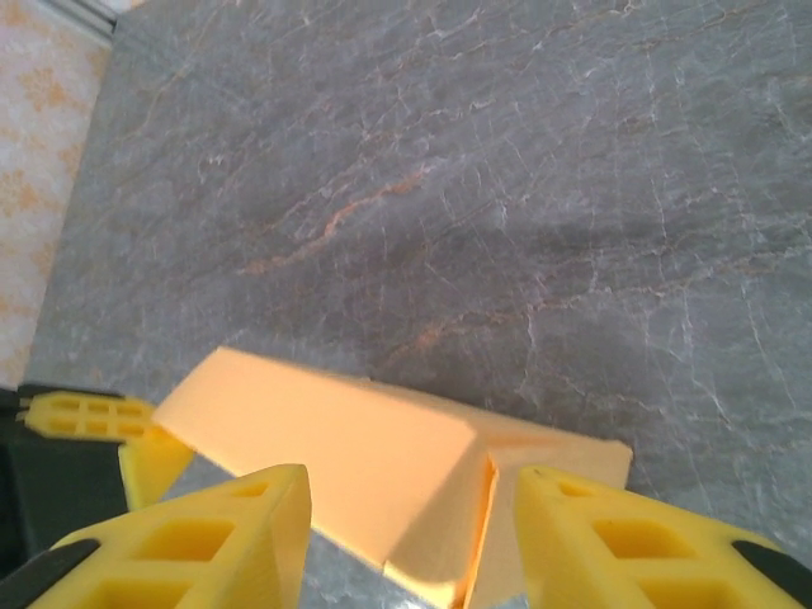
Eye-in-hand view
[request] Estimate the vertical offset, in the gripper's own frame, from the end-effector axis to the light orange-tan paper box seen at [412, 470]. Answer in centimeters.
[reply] Down: 2.3 cm
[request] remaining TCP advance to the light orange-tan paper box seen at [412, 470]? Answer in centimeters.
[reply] 2.7 cm
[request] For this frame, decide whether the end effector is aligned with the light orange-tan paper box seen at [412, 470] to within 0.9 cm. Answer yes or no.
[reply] No
